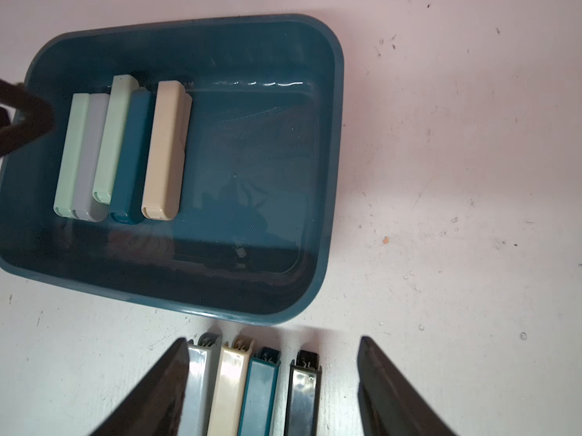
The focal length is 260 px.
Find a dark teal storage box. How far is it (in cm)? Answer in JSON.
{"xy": [234, 262], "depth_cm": 28.1}
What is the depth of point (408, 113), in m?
0.268
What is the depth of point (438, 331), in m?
0.233
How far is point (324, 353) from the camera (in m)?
0.250
